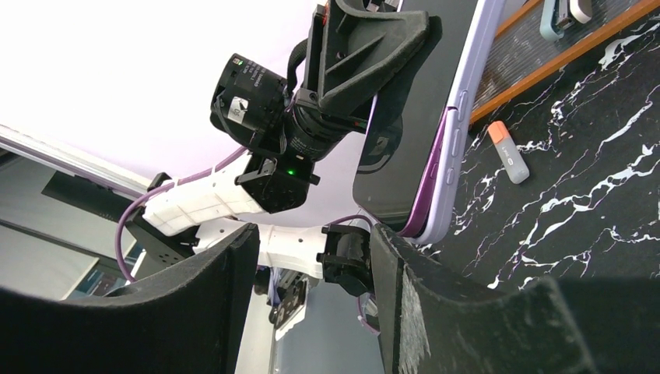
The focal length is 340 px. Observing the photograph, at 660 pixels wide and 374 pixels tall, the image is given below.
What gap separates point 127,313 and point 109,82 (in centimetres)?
74.5

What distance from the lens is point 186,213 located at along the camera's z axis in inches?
17.32

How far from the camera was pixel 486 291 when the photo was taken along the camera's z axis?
0.240 ft

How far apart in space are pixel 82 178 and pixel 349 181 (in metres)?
0.617

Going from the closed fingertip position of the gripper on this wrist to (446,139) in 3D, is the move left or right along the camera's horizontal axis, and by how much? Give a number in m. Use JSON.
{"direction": "right", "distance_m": 0.054}

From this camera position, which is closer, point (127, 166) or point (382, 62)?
point (382, 62)

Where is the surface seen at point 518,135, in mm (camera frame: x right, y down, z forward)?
(255, -74, 455)

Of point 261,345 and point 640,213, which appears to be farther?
point 261,345

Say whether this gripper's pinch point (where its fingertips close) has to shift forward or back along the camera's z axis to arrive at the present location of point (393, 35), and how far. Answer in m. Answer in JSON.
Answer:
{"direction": "forward", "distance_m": 0.026}

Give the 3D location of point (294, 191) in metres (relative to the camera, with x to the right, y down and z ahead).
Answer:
(-0.038, 0.001, 0.353)

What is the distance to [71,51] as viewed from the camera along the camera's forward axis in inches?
24.06

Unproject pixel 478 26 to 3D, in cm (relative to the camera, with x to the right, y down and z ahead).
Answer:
(5.5, -6.2, 12.6)

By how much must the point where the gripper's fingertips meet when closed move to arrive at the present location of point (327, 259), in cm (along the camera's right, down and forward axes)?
(0.3, 7.7, 31.5)

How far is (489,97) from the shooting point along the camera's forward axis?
0.538 meters

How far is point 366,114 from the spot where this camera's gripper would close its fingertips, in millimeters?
101

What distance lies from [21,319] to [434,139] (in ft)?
0.431

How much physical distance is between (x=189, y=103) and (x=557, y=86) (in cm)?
62.2

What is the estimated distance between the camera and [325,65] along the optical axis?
0.216 meters

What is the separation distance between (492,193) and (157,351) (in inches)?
18.21

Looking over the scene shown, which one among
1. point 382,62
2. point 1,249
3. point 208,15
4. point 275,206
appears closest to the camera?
point 382,62

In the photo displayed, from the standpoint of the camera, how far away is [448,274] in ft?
0.291

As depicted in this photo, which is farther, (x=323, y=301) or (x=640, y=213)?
(x=323, y=301)

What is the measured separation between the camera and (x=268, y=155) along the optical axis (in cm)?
33.7

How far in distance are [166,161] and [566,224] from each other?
719 mm

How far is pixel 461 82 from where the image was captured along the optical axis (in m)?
0.130

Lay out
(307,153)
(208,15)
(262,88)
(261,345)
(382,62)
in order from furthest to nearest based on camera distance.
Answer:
(261,345), (208,15), (307,153), (262,88), (382,62)

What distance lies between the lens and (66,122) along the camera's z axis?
0.678 m
